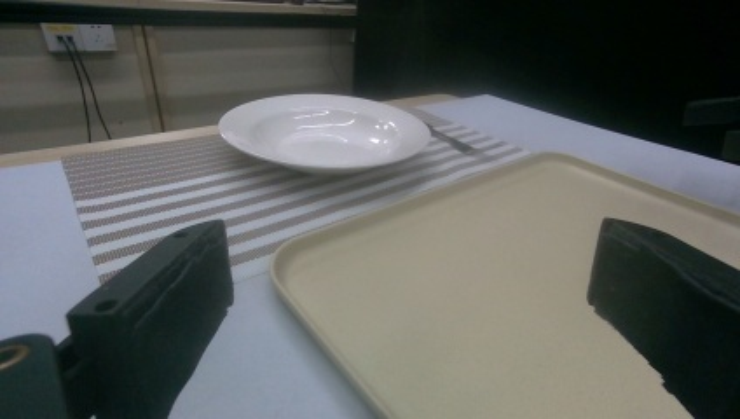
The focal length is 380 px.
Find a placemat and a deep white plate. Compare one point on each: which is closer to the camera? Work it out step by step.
Placemat: at (152, 187), depth ~ 31.9 cm
Deep white plate: at (315, 133), depth ~ 44.4 cm
Compare the depths: 31.9 < 44.4
Answer: placemat
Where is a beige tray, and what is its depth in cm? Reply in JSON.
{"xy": [433, 288], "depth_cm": 23.9}
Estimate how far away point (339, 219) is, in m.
0.304
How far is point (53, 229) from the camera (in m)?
0.260
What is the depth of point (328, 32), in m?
1.712
